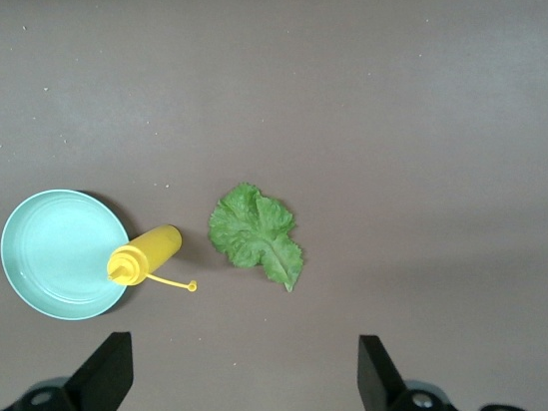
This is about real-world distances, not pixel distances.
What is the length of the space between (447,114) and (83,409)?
54.4cm

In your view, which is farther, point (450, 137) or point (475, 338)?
point (475, 338)

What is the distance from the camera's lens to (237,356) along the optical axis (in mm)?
599

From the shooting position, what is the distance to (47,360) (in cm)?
61.9

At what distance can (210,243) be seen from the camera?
576 millimetres

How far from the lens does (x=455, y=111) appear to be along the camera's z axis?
1.734ft

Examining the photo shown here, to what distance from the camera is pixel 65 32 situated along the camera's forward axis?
542 mm

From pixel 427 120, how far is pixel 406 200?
11.4 cm

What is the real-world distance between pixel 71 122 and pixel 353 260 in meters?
0.460

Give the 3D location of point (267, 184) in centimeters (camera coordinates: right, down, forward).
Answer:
(-1.0, -3.1, 55.8)

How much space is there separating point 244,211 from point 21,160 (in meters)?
0.345

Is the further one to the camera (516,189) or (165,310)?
(165,310)

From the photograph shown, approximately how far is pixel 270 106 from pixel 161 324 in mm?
371

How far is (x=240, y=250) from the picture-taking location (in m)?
0.557

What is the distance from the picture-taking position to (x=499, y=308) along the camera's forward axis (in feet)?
1.851

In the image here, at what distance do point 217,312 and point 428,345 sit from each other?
1.060 feet

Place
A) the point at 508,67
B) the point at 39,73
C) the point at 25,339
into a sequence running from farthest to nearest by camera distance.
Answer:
the point at 25,339 > the point at 39,73 > the point at 508,67

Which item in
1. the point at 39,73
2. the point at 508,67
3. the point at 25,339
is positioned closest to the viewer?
the point at 508,67

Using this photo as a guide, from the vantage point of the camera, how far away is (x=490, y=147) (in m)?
0.533

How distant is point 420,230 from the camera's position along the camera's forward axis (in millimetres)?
555

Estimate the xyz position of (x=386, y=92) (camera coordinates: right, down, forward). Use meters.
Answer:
(0.155, -0.156, 0.530)

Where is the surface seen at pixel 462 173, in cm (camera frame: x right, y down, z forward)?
(26.5, -4.6, 54.0)

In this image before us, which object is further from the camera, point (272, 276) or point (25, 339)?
point (25, 339)
